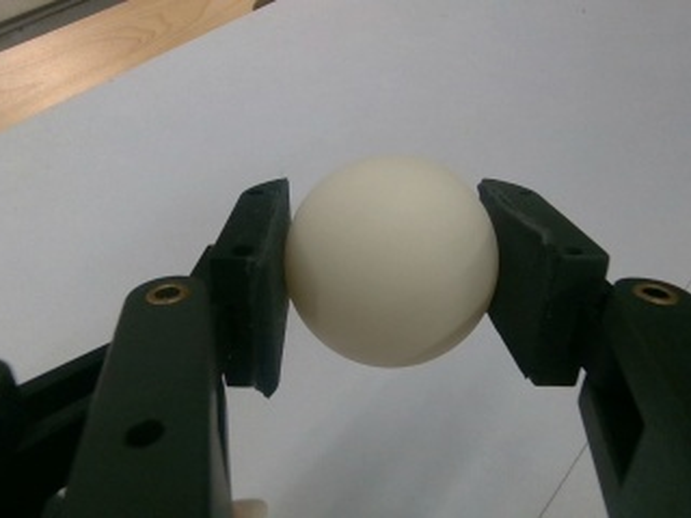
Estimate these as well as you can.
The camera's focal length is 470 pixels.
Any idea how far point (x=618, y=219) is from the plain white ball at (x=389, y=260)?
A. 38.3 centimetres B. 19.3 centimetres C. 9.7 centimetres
B. 19.3 centimetres

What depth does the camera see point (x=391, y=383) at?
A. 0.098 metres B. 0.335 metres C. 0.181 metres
C. 0.181 metres

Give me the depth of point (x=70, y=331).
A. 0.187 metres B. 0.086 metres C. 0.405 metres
A. 0.187 metres

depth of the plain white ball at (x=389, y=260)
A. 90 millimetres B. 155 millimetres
A. 90 millimetres

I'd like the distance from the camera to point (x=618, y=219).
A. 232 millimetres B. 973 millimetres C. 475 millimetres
A. 232 millimetres

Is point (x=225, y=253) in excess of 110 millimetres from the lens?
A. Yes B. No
B. No

